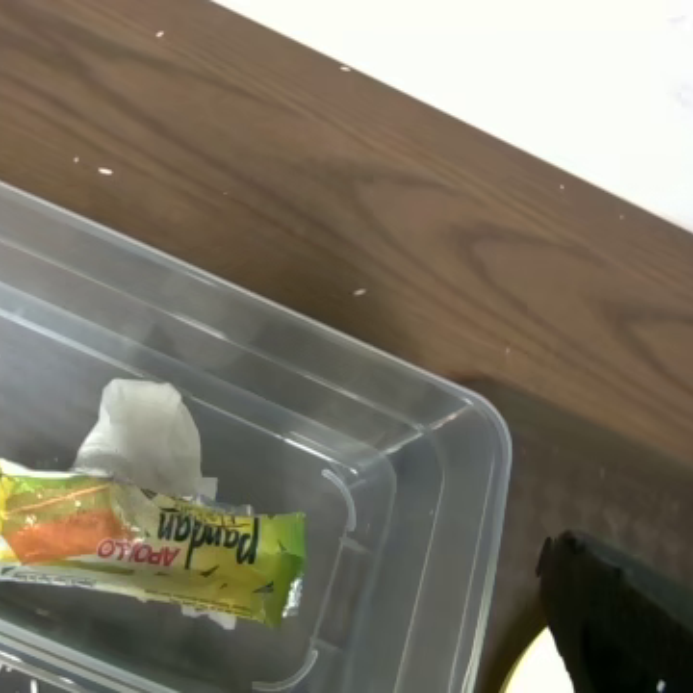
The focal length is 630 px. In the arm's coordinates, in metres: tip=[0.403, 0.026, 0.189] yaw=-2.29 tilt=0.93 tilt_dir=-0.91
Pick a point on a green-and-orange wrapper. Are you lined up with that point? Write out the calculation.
Green-and-orange wrapper: at (68, 528)
Where the gripper would land, going straight down: (142, 617)
Offset right in the image ≈ -0.033 m
Offset up in the image ≈ 0.031 m
Image right, in the arm's axes = (cos(yaw), sin(yaw)) = (cos(-2.29), sin(-2.29)) = (-0.659, -0.752)
Image up, in the arm's axes = (-sin(yaw), cos(yaw)) = (0.752, -0.659)
Move = offset right * image right + offset up * image up = -0.033 * (-0.659, -0.752) + 0.031 * (0.752, -0.659) = (0.045, 0.004) m
Goal = tip + move = (0.403, 0.026) + (0.045, 0.004) = (0.448, 0.030) m
Distance to move = sqrt(0.045^2 + 0.004^2) = 0.045 m
Lined up (within 0.02 m)? 0.045 >= 0.02, so no
